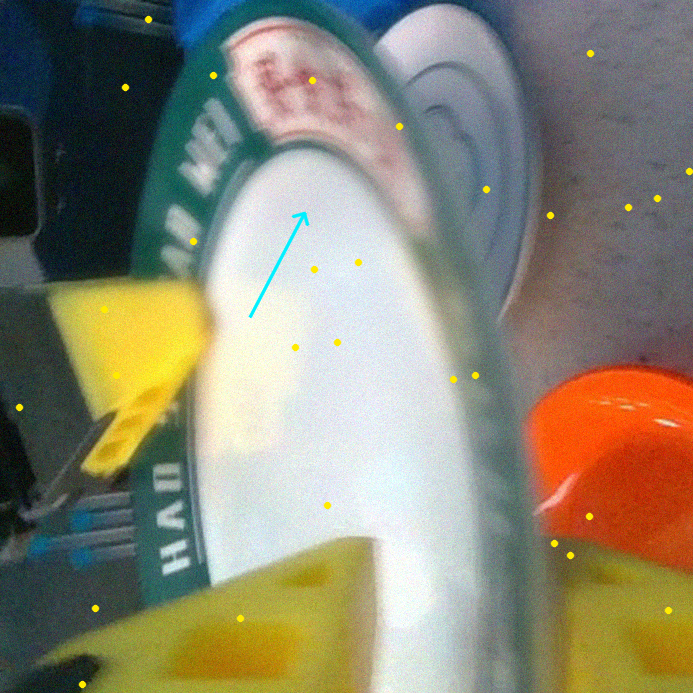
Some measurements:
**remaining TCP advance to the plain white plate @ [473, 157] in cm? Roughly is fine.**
26

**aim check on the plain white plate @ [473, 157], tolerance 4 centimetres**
yes

